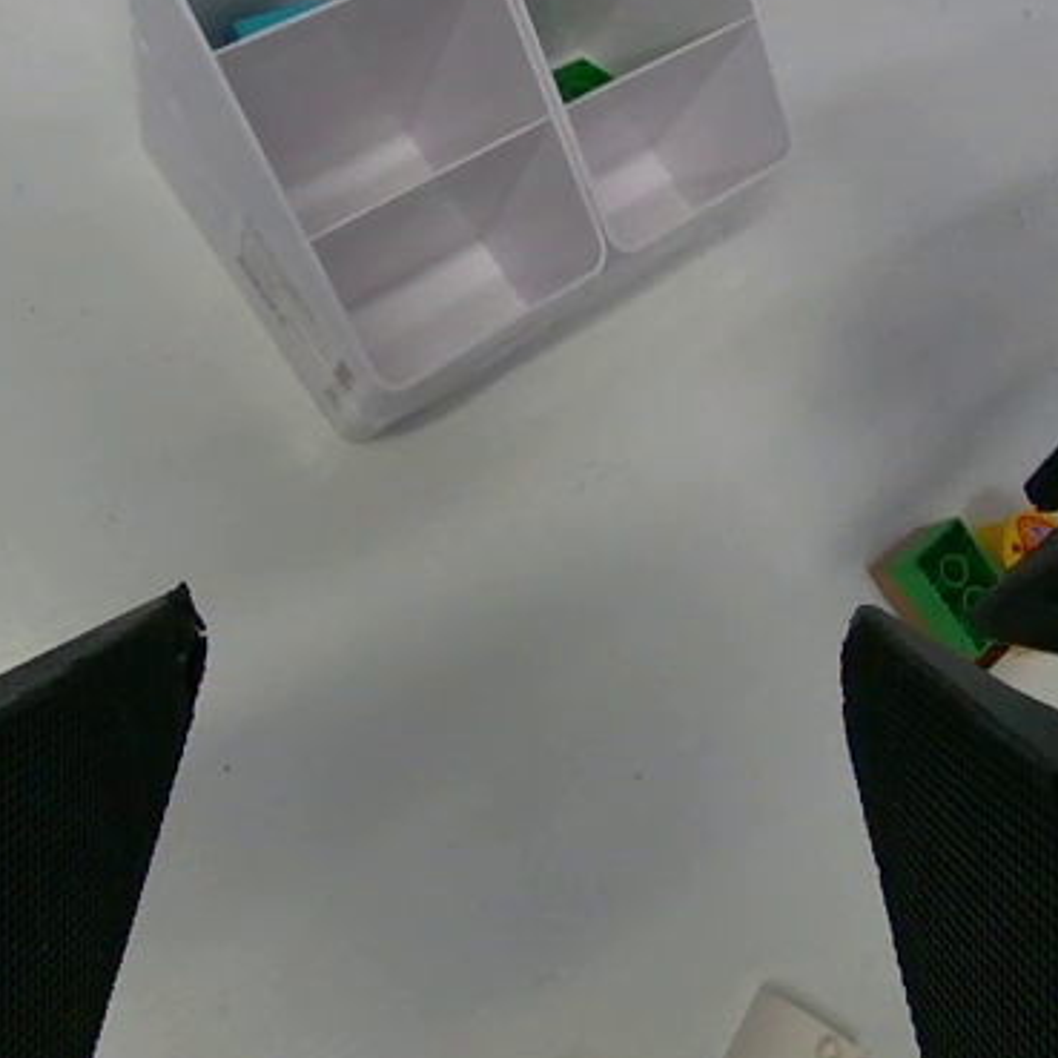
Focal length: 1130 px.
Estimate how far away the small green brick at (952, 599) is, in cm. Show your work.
Real size ≈ 5.9 cm
Edges: (910, 537), (993, 657)
Size in the image = √((993 − 910)² + (657 − 537)²) = 146 px
Depth = focal length × real size / size in the image = 1130 × 5.9 / 146 = 45.7 cm
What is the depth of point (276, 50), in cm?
31.9
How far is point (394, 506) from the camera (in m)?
0.407
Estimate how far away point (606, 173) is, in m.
0.466
